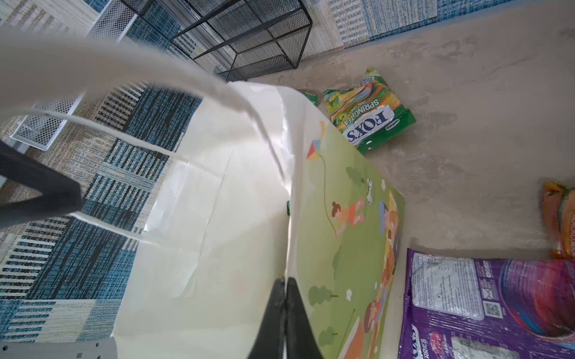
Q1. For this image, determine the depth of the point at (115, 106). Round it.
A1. Around 56 cm.

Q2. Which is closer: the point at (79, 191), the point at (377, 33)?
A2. The point at (79, 191).

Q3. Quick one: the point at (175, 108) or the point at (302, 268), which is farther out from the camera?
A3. The point at (175, 108).

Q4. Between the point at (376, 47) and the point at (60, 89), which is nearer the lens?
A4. The point at (60, 89).

